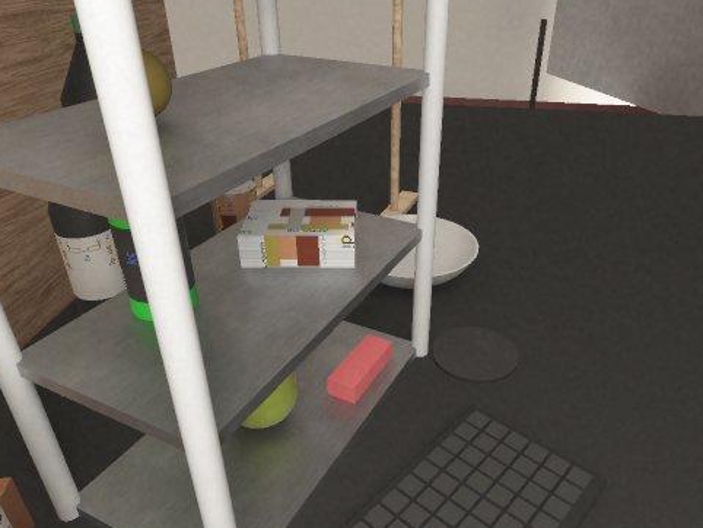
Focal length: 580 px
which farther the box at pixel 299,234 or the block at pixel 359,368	The block
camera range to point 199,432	11.5 in
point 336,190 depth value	39.6 in
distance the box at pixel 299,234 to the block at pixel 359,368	6.2 in
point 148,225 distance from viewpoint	9.2 in
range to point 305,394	21.4 in
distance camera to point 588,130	51.0 in
